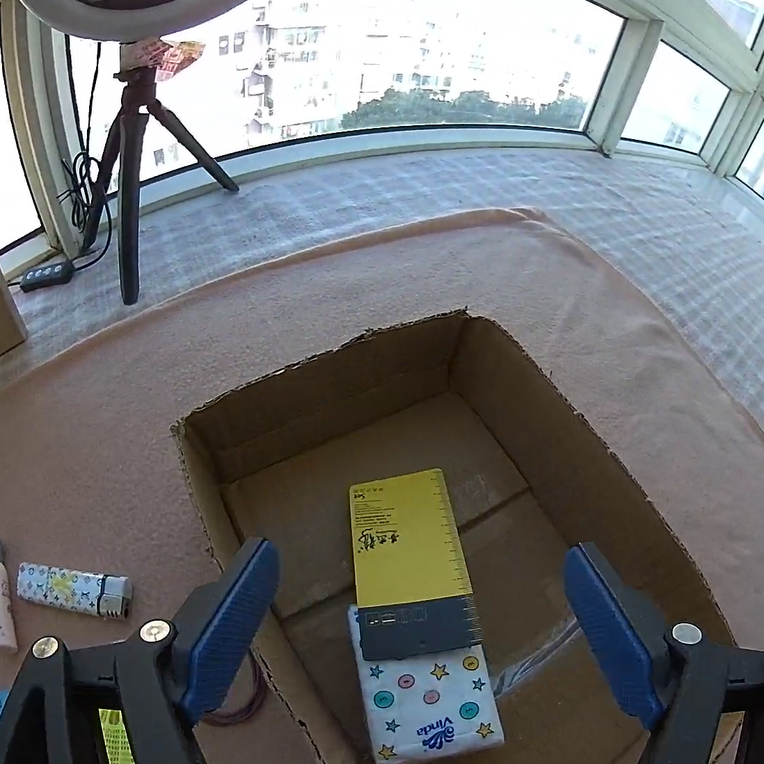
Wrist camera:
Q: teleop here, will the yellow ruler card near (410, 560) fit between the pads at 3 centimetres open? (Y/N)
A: N.
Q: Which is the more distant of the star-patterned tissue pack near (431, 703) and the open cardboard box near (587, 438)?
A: That would be the open cardboard box.
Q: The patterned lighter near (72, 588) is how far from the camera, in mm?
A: Maybe 157 millimetres.
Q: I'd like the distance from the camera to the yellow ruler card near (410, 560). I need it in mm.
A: I'd estimate 187 millimetres.
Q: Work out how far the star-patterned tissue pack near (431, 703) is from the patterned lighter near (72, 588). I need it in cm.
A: 19.0 centimetres or so.
